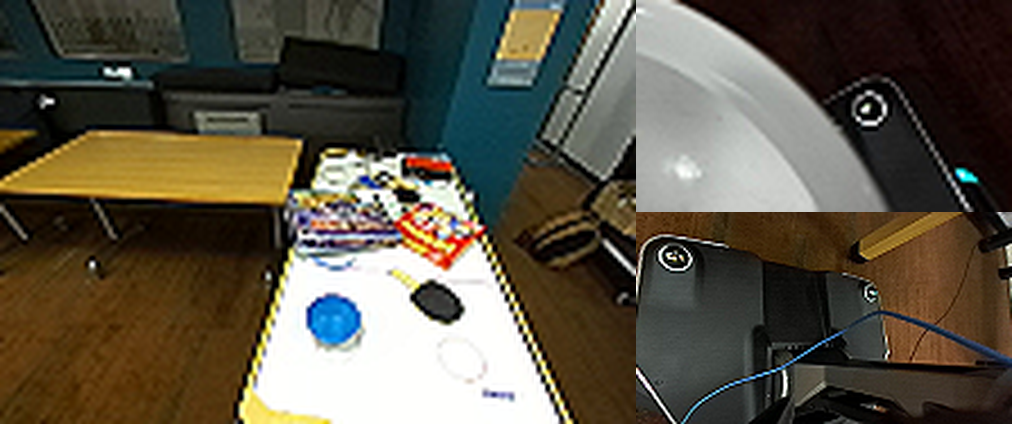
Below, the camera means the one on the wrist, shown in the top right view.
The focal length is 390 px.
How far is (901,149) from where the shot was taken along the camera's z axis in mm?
607

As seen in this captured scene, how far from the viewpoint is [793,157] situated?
0.407 feet

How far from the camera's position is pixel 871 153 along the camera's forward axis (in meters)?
0.632

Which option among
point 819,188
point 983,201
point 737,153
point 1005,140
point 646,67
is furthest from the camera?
point 1005,140

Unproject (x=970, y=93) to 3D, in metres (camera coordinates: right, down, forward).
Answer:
(0.300, -0.028, 0.842)

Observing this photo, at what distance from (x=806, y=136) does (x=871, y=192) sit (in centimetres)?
2.5

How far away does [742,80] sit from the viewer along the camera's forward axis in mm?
124

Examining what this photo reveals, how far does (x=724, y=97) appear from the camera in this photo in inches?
4.96

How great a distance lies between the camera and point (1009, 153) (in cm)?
80.9

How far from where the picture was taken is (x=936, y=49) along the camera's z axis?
875 mm

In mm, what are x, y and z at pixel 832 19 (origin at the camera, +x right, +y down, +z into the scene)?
(21, -222, 994)

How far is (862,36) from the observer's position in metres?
0.956

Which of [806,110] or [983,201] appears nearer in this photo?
[806,110]

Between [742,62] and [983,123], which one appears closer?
[742,62]

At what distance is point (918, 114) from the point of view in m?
0.616

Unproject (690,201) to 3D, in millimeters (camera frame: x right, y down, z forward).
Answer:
(-58, 41, 167)

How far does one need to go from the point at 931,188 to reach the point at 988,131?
30.7 cm

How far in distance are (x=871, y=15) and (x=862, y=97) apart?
36.8 centimetres

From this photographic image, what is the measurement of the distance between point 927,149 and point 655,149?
47.9 cm

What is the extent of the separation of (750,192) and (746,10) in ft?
3.410

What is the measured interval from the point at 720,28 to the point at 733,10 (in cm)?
109.5

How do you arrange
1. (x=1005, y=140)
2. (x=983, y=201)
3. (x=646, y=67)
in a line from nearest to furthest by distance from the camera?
(x=646, y=67) → (x=983, y=201) → (x=1005, y=140)

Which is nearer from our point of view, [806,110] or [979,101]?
[806,110]
